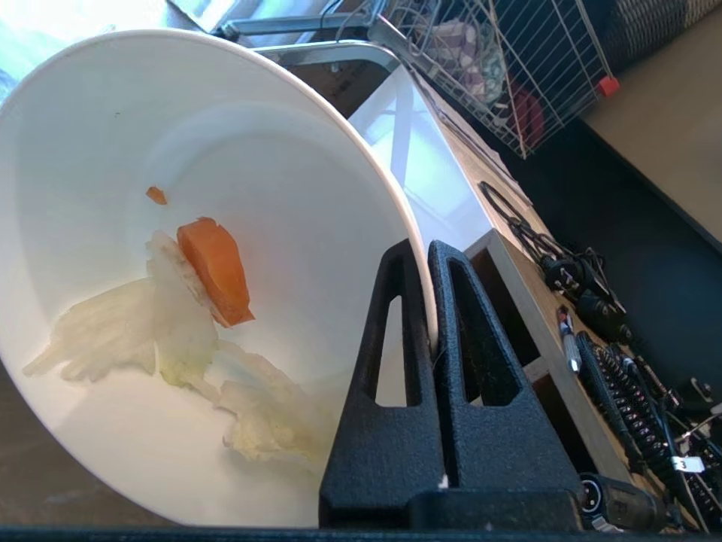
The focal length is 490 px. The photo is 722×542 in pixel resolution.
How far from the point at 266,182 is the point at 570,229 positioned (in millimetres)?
975

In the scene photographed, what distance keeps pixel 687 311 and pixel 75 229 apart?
34.09 inches

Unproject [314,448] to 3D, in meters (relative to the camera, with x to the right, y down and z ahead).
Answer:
(-0.015, 0.057, 0.155)

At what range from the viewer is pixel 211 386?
164 mm

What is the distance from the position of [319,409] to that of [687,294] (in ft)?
2.68

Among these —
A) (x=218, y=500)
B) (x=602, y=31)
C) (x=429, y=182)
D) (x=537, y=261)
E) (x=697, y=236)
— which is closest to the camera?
(x=218, y=500)

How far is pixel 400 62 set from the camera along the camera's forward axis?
3.013 ft

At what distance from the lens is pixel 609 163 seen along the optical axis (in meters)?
0.99

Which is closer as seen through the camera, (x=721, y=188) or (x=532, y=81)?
(x=721, y=188)

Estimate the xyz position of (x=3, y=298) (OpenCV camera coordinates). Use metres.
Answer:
(-0.096, 0.007, 0.134)

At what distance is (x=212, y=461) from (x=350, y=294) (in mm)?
68

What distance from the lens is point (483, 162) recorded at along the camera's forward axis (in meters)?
0.83

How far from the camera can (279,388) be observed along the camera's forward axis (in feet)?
0.55

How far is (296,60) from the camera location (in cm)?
90.6

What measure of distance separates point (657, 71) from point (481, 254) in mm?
787

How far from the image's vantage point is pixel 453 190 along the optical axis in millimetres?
631

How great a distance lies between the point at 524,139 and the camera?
3.548ft

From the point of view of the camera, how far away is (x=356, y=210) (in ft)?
0.46

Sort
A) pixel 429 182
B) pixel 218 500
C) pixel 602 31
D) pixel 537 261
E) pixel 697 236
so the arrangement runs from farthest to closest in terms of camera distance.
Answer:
1. pixel 602 31
2. pixel 697 236
3. pixel 429 182
4. pixel 537 261
5. pixel 218 500

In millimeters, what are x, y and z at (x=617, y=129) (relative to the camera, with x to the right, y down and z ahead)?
(558, -308, 1017)

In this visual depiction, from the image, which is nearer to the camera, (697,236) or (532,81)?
(697,236)

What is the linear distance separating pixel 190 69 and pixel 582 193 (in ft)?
3.42

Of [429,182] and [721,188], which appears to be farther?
[721,188]
